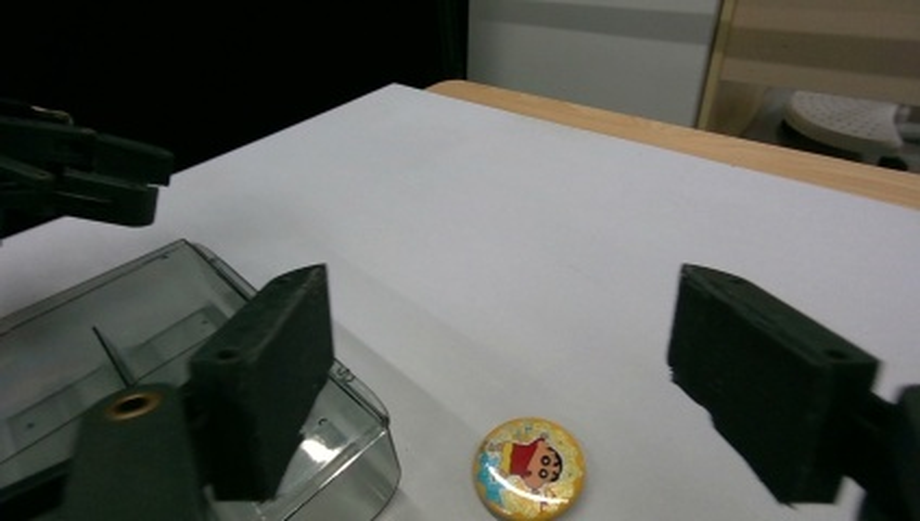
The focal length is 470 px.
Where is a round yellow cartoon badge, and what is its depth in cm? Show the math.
Position in the image: (528, 465)
Edge pixels: (474, 468), (584, 468)
Apparent size = 584 - 474 = 110 px
Real size ≈ 4.3 cm
Depth = focal length * real size / apparent size = 470 * 4.3 / 110 = 18.4 cm
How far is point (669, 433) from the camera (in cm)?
19.7
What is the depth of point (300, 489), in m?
0.146
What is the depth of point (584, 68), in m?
1.431
